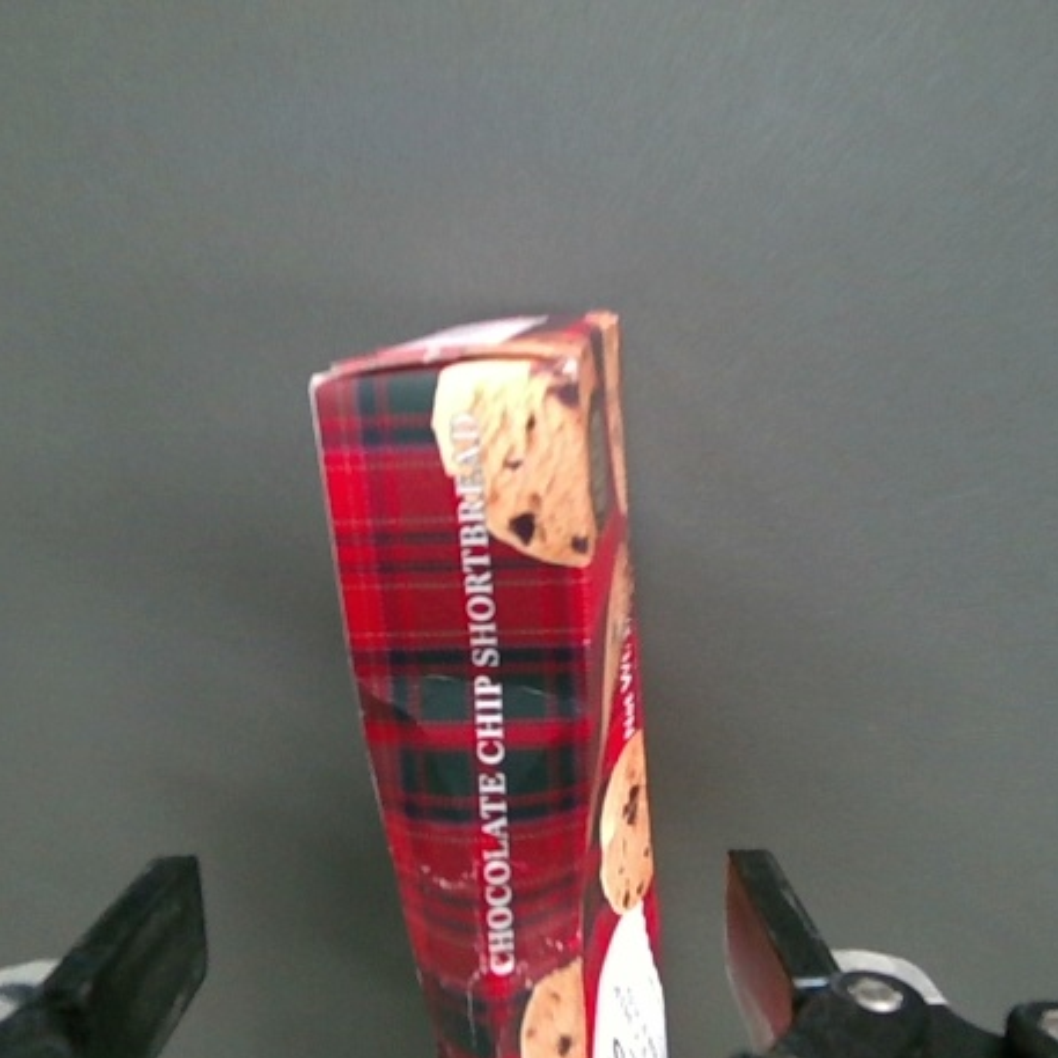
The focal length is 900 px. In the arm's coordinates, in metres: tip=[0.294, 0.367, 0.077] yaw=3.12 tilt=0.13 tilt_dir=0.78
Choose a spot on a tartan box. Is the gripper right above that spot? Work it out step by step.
Tartan box: at (494, 698)
Spot straight below the gripper: (456, 855)
Error right in the picture ≈ 0.008 m
Error up in the picture ≈ 0.034 m
Picture right, in the arm's axes = (cos(yaw), sin(yaw)) = (cos(3.12), sin(3.12)) = (-1.000, 0.022)
Picture up, in the arm's axes = (-sin(yaw), cos(yaw)) = (-0.022, -1.000)
Move = error right * picture right + error up * picture up = 0.008 * (-1.000, 0.022) + 0.034 * (-0.022, -1.000) = (-0.009, -0.034) m
Goal = tip + move = (0.294, 0.367) + (-0.009, -0.034) = (0.285, 0.333) m
Length of the move = sqrt((-0.009)^2 + (-0.034)^2) = 0.035 m
Lined up (within 0.02 m)? 0.035 >= 0.02, so no
